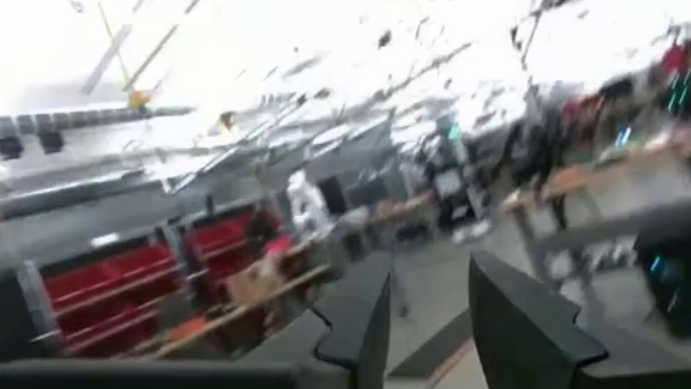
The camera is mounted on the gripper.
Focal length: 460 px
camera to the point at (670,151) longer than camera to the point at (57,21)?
nope
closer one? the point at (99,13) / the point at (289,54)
The point at (99,13), I think.
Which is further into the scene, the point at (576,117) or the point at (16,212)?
I'd go with the point at (16,212).
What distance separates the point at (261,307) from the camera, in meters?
Close to 3.45 m.
